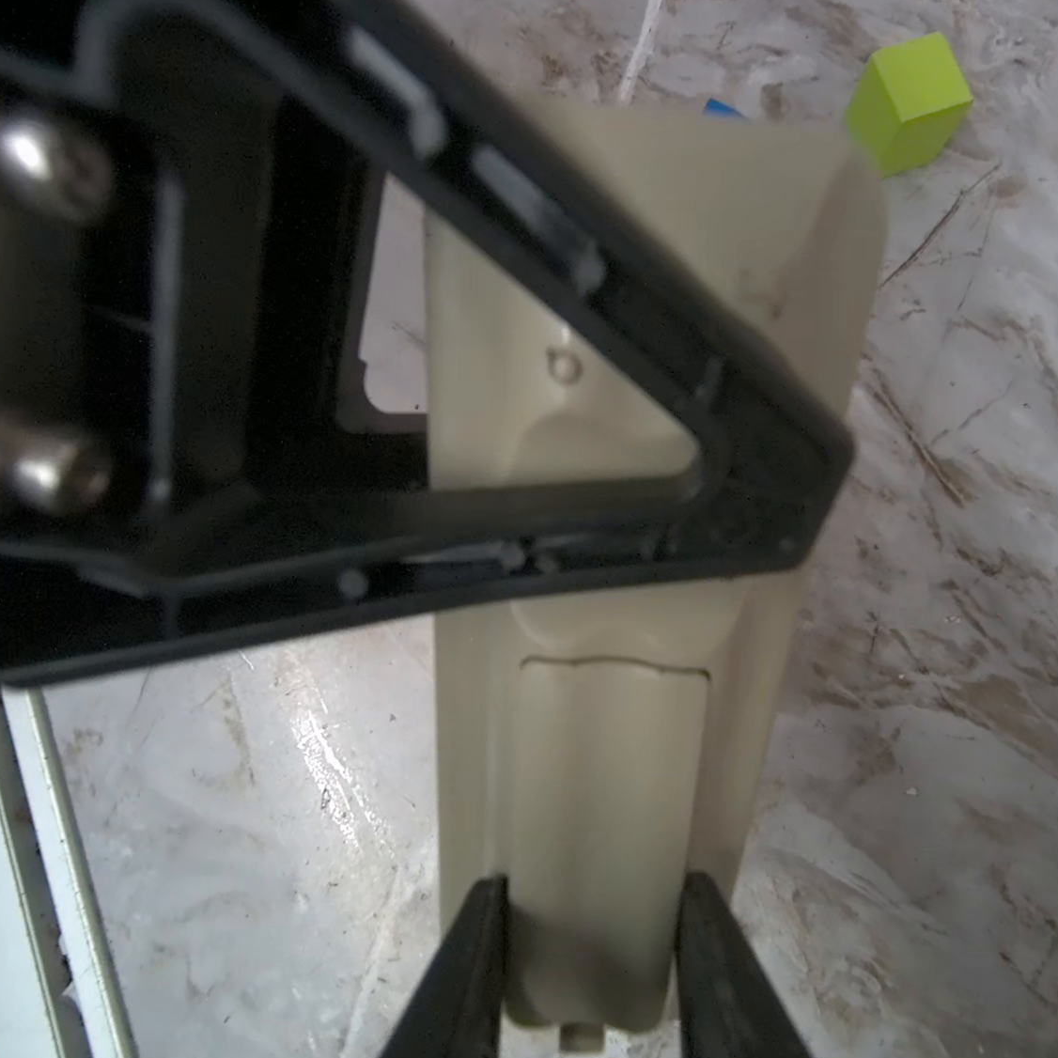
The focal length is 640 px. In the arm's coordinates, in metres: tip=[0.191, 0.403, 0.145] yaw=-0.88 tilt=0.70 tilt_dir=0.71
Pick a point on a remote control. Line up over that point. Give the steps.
Remote control: pixel (614, 770)
Spot straight below the gripper: (584, 908)
Gap right in the picture ≈ 0.004 m
Gap up in the picture ≈ 0.020 m
Picture right, in the arm's axes = (cos(yaw), sin(yaw)) = (cos(-0.88), sin(-0.88)) = (0.637, -0.771)
Picture up, in the arm's axes = (-sin(yaw), cos(yaw)) = (0.771, 0.637)
Move = gap right × picture right + gap up × picture up = 0.004 × (0.637, -0.771) + 0.020 × (0.771, 0.637) = (0.018, 0.010) m
Target = tip + move = (0.191, 0.403) + (0.018, 0.010) = (0.209, 0.413) m
Length of the move = √(0.018² + 0.010²) = 0.021 m
Lined up already (within 0.02 m)? 0.021 ≥ 0.02, so no
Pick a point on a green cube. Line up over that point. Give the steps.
Green cube: pixel (910, 101)
Spot straight below the gripper: (584, 908)
Gap right in the picture ≈ 0.118 m
Gap up in the picture ≈ 0.232 m
Picture right, in the arm's axes = (cos(yaw), sin(yaw)) = (cos(-0.88), sin(-0.88)) = (0.637, -0.771)
Picture up, in the arm's axes = (-sin(yaw), cos(yaw)) = (0.771, 0.637)
Move = gap right × picture right + gap up × picture up = 0.118 × (0.637, -0.771) + 0.232 × (0.771, 0.637) = (0.254, 0.057) m
Target = tip + move = (0.191, 0.403) + (0.254, 0.057) = (0.445, 0.460) m
Length of the move = √(0.254² + 0.057²) = 0.260 m
Lined up already (within 0.02 m)? 0.260 ≥ 0.02, so no
